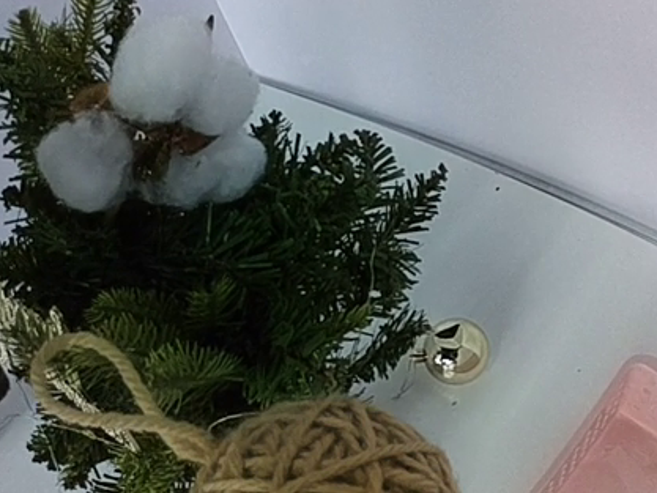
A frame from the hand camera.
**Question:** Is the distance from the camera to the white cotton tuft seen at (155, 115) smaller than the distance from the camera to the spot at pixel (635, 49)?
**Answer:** Yes

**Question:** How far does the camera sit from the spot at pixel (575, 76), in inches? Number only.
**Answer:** 17.5

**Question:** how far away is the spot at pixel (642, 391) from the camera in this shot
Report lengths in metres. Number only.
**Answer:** 0.353

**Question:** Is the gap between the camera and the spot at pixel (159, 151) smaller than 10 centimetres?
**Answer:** No

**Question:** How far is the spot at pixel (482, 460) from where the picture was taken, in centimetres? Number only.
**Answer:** 40.8

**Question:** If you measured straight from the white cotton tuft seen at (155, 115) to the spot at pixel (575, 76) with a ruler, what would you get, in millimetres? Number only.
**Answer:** 417

